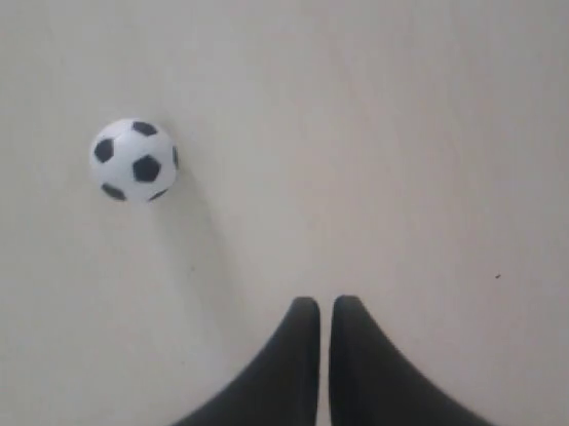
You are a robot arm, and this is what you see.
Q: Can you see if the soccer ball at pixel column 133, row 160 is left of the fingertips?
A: Yes
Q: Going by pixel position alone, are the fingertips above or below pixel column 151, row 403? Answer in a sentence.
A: The fingertips appear above pixel column 151, row 403 in the camera image.
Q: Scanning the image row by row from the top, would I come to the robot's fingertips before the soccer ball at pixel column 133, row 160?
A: No.
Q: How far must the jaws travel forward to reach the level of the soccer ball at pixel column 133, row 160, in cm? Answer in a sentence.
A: In the pointing direction, the distance still to close between the jaws and the soccer ball at pixel column 133, row 160 is 9.5 cm.
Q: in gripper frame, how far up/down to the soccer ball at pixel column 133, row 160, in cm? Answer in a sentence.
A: The up/down move of the end effector in its own frame that lines it up with the soccer ball at pixel column 133, row 160 is 2.5 cm up.
